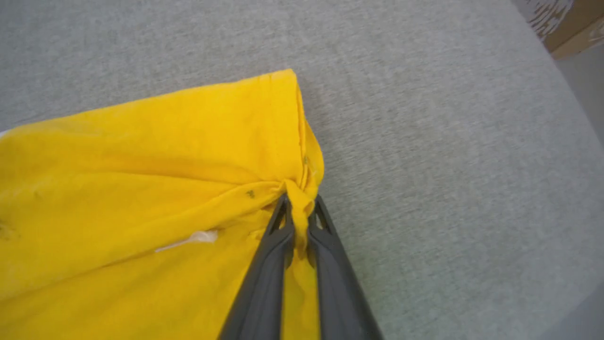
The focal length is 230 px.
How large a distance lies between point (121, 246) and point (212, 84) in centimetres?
8.9

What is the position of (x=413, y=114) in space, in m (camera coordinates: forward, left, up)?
(0.127, -0.062, 0.030)

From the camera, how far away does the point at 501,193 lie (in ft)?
0.398

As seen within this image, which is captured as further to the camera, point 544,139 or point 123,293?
point 544,139

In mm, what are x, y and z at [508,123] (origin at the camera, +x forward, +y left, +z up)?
(130, -120, 26)

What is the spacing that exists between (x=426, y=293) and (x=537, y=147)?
0.106m

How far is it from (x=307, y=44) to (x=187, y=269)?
13.3 centimetres

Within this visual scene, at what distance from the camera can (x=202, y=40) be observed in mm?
131

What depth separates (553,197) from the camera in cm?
12.2

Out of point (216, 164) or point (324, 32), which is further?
point (324, 32)

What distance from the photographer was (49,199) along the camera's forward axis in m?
0.102

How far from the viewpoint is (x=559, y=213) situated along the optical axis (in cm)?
12.1

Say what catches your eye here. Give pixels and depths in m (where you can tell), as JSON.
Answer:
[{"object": "cardboard box", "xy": [561, 23]}, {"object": "garment", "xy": [142, 189], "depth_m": 0.105}]

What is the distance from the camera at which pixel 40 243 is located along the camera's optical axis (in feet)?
0.326

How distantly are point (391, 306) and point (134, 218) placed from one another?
4.97 inches

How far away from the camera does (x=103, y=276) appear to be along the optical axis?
0.102 meters

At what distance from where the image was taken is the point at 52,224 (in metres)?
0.102
